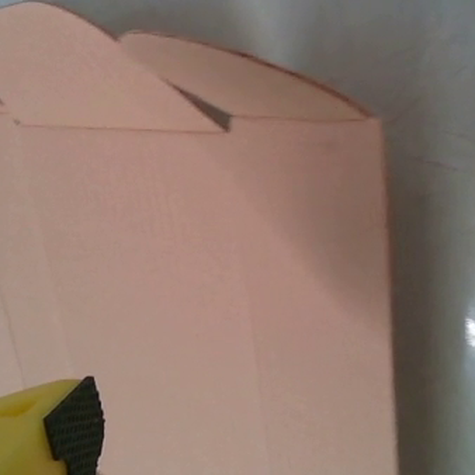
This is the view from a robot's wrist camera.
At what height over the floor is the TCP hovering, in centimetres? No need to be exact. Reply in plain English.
The tips are 4 centimetres up.
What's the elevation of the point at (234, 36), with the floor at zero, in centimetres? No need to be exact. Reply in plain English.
Its height is 0 centimetres.
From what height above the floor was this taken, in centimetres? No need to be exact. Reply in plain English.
The camera is at 10 centimetres.
